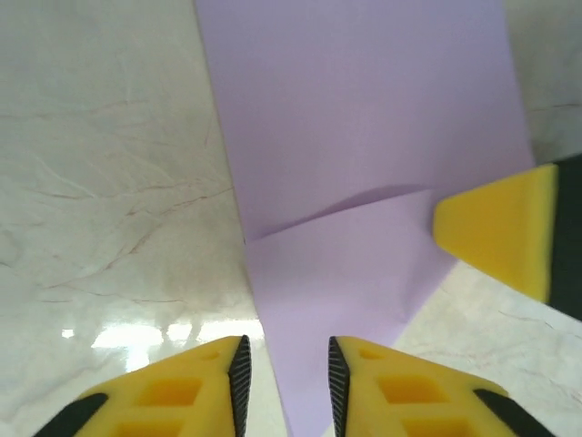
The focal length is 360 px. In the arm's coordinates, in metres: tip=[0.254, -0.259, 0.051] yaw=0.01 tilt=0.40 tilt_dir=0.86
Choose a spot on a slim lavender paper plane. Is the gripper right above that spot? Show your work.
Slim lavender paper plane: at (356, 104)
Going straight down, the gripper lands at: (261, 304)
Offset right in the picture ≈ 0.034 m
Offset up in the picture ≈ 0.069 m
Picture right, in the arm's axes = (cos(yaw), sin(yaw)) = (cos(0.01), sin(0.01)) = (1.000, 0.010)
Picture up, in the arm's axes = (-sin(yaw), cos(yaw)) = (-0.010, 1.000)
Move = offset right · picture right + offset up · picture up = 0.034 · (1.000, 0.010) + 0.069 · (-0.010, 1.000) = (0.033, 0.069) m
Target = tip + move = (0.254, -0.259) + (0.033, 0.069) = (0.287, -0.190) m
Length of the move = √(0.033² + 0.069²) = 0.076 m
Lined up (within 0.02 m)? 0.076 ≥ 0.02, so no
